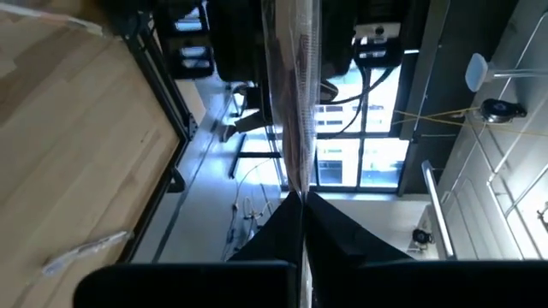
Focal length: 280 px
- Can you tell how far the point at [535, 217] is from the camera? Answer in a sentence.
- In this image, the depth of the point at [535, 217] is roughly 260cm.
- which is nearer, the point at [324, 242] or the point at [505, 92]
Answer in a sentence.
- Of the two, the point at [324, 242] and the point at [505, 92], the one nearest the camera is the point at [324, 242].
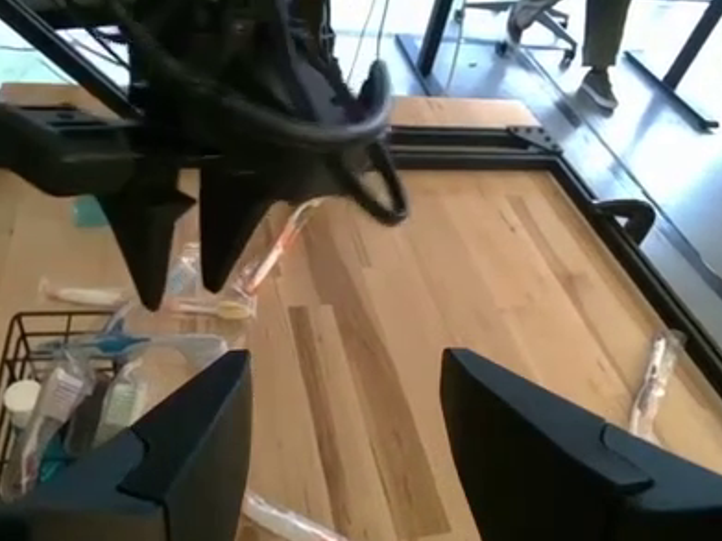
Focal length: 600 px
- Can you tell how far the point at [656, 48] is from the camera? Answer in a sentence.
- In this image, the depth of the point at [656, 48] is roughly 342cm.
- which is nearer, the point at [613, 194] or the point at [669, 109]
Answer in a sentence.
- Of the two, the point at [613, 194] and the point at [669, 109], the one nearest the camera is the point at [613, 194].
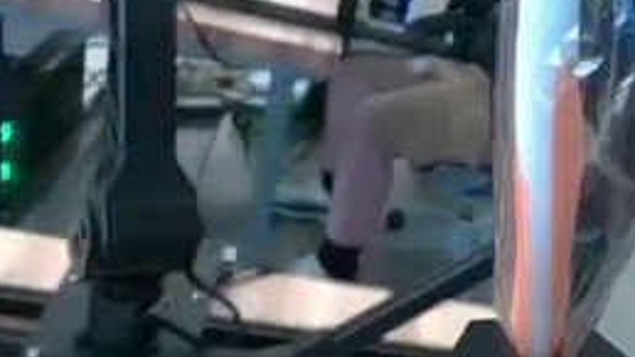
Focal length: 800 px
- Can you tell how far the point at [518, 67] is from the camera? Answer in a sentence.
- In this image, the depth of the point at [518, 67] is roughly 9cm.
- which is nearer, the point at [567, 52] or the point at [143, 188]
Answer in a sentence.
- Of the two, the point at [567, 52] and the point at [143, 188], the one nearest the camera is the point at [567, 52].
